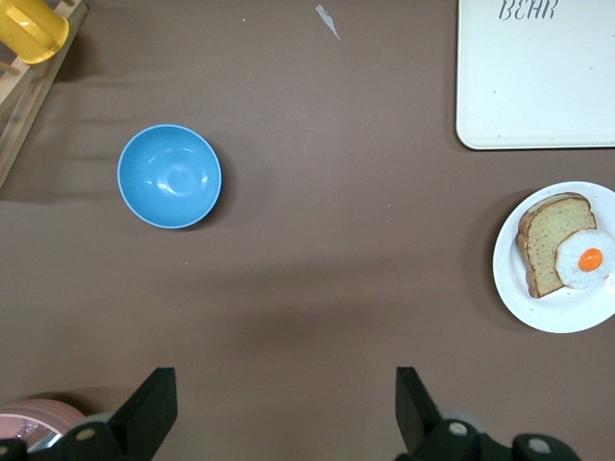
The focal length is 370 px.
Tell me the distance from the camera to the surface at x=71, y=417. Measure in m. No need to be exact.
0.52 meters
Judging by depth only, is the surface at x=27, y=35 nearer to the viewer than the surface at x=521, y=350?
yep
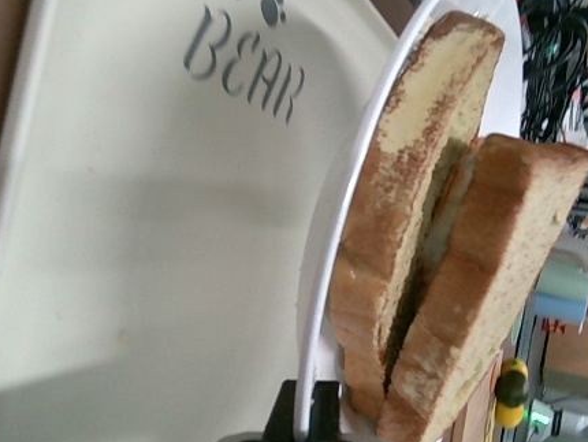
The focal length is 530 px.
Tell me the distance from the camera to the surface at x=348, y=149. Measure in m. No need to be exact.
0.13 meters
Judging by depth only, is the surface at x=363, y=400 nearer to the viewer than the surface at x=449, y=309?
nope
